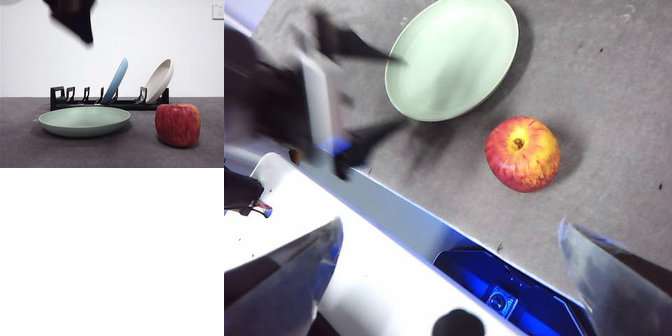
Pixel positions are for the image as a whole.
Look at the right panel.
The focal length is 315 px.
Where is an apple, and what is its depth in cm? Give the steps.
Pixel: (523, 154)
Edge pixels: (496, 126), (550, 181)
Span in pixels = √((550 - 496)² + (181 - 126)²) = 77 px
True span ≈ 7.5 cm
Depth = focal length × true span / span in pixels = 315 × 7.5 / 77 = 30.7 cm
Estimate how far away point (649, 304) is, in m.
0.084
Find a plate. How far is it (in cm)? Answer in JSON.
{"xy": [451, 58], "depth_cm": 45.1}
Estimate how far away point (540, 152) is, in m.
0.283
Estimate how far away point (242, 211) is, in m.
0.516
